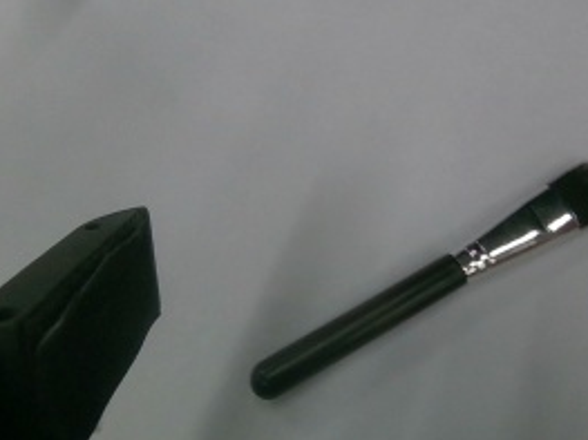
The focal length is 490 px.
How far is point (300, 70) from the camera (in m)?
0.19
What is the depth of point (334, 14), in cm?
19.7
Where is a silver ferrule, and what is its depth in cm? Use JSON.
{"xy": [542, 222], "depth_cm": 16.6}
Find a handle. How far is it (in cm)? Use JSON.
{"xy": [354, 329], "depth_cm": 15.2}
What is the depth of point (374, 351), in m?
0.16
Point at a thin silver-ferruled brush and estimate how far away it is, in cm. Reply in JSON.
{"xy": [582, 197], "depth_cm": 16.8}
